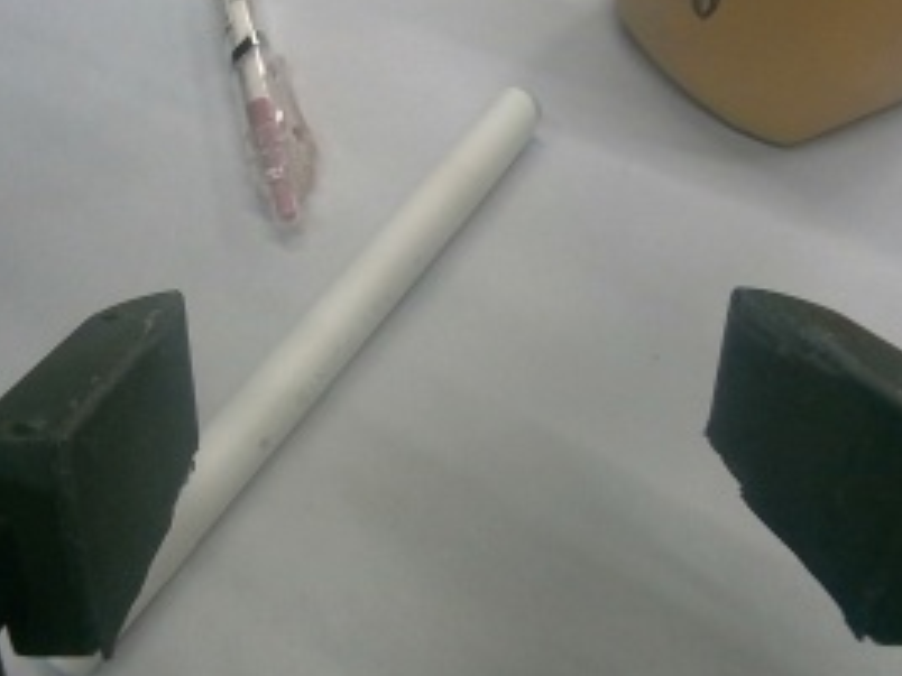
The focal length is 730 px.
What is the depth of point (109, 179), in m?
0.18
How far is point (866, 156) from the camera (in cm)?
16.0
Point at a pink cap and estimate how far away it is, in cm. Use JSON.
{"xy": [264, 102], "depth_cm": 17.6}
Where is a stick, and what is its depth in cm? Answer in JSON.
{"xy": [365, 297], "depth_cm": 14.5}
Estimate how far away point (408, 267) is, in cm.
15.0
